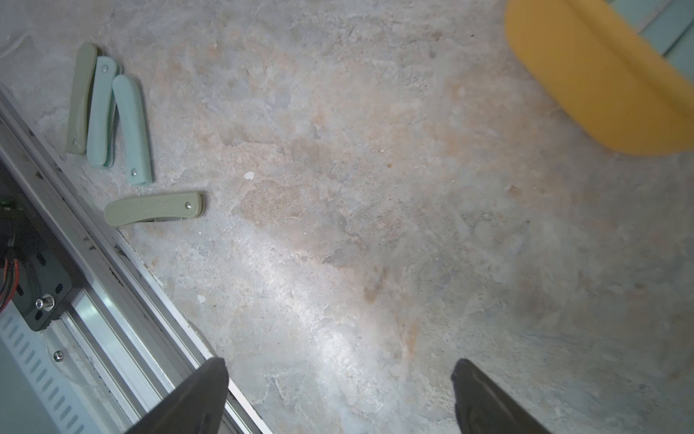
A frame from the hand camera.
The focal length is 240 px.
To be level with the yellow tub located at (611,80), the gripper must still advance 8 centimeters.
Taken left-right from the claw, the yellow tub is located 14 centimeters right.
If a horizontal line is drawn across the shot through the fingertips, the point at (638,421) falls below it.
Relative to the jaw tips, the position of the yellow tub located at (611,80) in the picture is higher.
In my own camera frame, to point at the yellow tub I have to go up.
